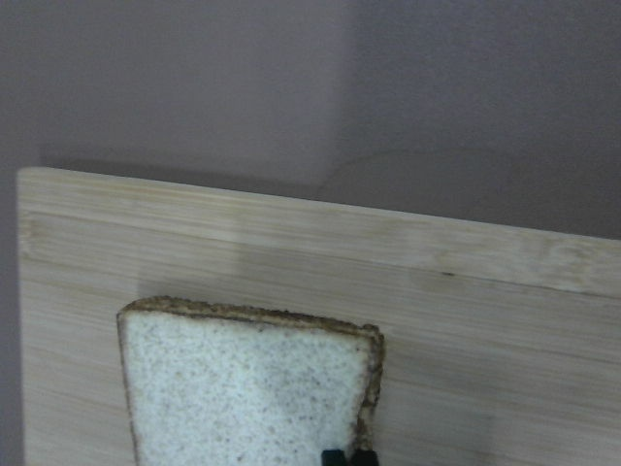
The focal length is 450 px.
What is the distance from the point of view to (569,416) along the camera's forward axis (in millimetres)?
161

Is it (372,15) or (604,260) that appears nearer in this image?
(604,260)

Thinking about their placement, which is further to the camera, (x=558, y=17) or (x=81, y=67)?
(x=81, y=67)

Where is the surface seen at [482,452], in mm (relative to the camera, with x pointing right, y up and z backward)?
(64, -83, -169)

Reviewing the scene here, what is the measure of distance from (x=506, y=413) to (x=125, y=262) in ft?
0.541

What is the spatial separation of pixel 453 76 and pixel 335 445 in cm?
14.2

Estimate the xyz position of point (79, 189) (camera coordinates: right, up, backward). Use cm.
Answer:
(-10.2, 1.8, -19.7)

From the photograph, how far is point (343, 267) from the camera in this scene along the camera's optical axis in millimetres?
172

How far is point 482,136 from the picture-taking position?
0.170 meters

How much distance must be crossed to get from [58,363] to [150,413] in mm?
73

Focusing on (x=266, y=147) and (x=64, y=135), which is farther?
(x=64, y=135)

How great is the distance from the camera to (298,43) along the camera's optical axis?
0.181m

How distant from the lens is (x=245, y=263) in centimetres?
18.2

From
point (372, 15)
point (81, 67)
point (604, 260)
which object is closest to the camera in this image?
point (604, 260)

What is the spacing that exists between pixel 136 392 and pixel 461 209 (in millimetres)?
144

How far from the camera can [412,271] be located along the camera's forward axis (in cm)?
16.6

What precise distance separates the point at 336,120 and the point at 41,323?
0.548ft

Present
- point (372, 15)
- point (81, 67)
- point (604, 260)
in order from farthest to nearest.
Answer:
point (81, 67)
point (372, 15)
point (604, 260)

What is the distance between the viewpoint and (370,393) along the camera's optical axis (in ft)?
0.506

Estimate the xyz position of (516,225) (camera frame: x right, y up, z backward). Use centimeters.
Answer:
(7.8, 0.2, -17.1)

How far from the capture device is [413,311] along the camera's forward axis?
16.8 cm

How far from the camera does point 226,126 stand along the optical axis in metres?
0.194

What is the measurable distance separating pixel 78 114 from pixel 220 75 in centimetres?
7.5
